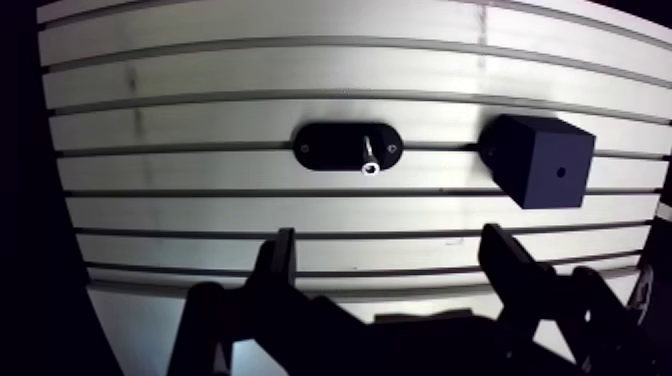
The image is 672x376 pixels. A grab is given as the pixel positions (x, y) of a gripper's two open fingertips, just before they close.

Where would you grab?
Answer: [[361, 119], [364, 185]]

